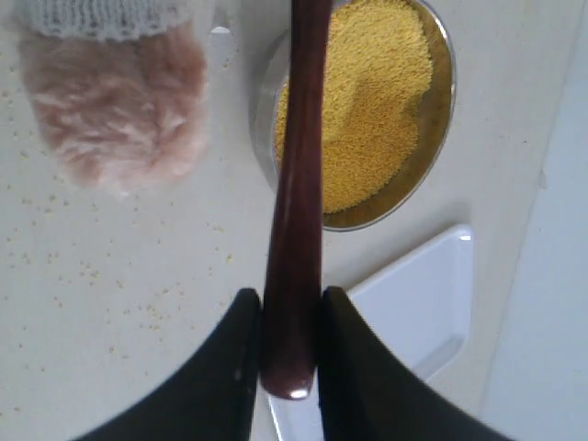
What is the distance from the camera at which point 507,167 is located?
48.3 cm

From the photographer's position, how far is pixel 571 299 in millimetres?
525

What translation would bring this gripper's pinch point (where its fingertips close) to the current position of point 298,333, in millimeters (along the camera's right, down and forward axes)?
(2, -1, -16)

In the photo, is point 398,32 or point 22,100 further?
point 398,32

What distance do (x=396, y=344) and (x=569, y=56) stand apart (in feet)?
1.14

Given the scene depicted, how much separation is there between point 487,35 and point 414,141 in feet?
0.50

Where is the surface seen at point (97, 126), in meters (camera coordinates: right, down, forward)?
(-0.049, -0.019, 0.115)

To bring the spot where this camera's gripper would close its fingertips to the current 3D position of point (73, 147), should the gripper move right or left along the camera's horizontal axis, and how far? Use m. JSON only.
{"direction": "left", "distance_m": 0.056}

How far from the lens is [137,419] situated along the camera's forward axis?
6.3 centimetres

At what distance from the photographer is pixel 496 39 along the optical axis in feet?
1.31

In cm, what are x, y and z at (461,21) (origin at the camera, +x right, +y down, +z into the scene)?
(13.7, -14.5, 36.9)

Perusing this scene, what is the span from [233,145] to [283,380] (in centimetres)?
21.0

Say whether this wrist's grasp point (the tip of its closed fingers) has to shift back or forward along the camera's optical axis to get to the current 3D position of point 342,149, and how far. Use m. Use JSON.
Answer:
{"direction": "forward", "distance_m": 0.173}

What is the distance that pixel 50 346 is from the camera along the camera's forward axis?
0.27m

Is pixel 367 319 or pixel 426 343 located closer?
pixel 367 319

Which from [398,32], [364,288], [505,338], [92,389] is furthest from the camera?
[505,338]

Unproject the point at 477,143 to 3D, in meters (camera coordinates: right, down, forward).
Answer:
(0.178, -0.055, 0.438)

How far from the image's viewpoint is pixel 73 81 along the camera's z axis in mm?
112

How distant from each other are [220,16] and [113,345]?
21.7cm

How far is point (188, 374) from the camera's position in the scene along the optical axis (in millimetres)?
77

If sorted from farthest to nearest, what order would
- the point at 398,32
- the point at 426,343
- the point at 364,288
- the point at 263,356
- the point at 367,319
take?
the point at 426,343, the point at 367,319, the point at 364,288, the point at 398,32, the point at 263,356

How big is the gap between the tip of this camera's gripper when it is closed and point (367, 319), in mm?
337

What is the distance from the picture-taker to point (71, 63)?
113mm

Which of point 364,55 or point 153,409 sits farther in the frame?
point 364,55

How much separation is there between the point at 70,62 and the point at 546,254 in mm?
565

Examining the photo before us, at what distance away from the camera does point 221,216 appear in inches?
12.12

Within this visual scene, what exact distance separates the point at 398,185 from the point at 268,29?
0.13m
